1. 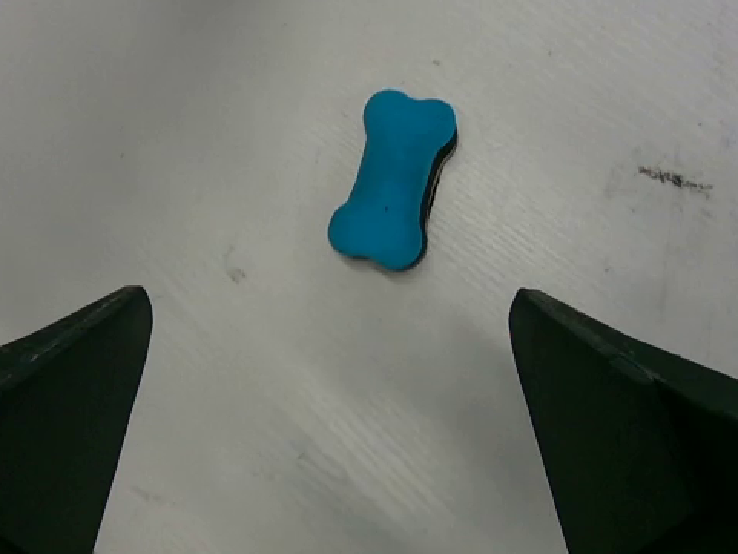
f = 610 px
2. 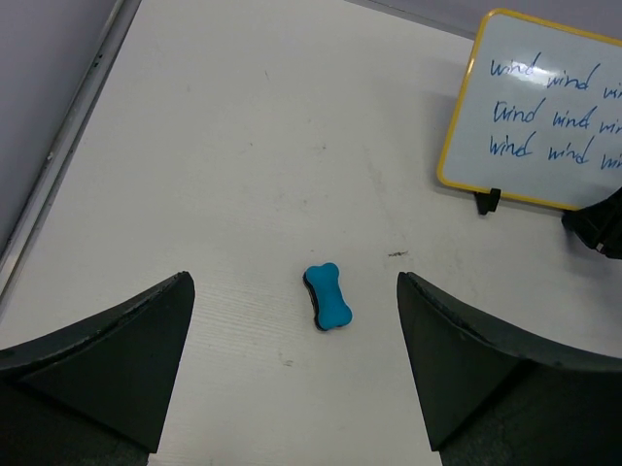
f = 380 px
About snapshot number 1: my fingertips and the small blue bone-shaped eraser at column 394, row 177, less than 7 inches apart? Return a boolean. true
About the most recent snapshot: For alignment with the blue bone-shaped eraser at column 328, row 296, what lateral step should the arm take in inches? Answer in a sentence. Measured left/right from the fingertips, the blue bone-shaped eraser at column 328, row 296 sits 0.9 inches to the right.
